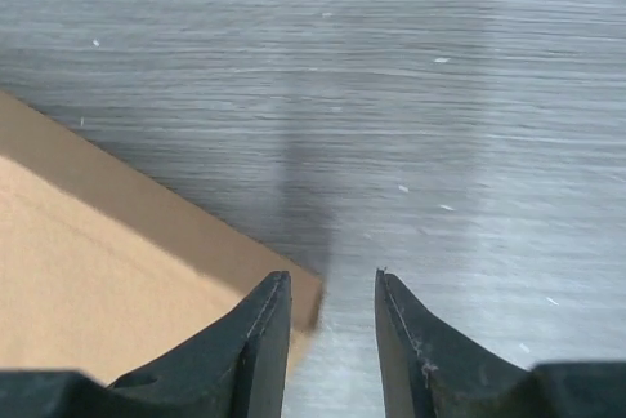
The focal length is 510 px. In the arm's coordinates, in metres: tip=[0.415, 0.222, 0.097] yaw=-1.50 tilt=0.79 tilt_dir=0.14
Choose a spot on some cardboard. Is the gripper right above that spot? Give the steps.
Cardboard: pixel (68, 262)
Spot straight below the gripper: (343, 243)
Gap right in the image ≈ -0.127 m
Gap up in the image ≈ -0.009 m
Image right, in the arm's axes = (cos(yaw), sin(yaw)) = (cos(-1.50), sin(-1.50)) = (0.071, -0.997)
Image up, in the arm's axes = (-sin(yaw), cos(yaw)) = (0.997, 0.071)
Move = gap right × image right + gap up × image up = -0.127 × (0.071, -0.997) + (-0.009) × (0.997, 0.071) = (-0.018, 0.126) m
New position = tip + move = (0.415, 0.222) + (-0.018, 0.126) = (0.397, 0.348) m
Length of the move = √((-0.018)² + 0.126²) = 0.127 m
Lined up (within 0.02 m)? 0.127 ≥ 0.02, so no
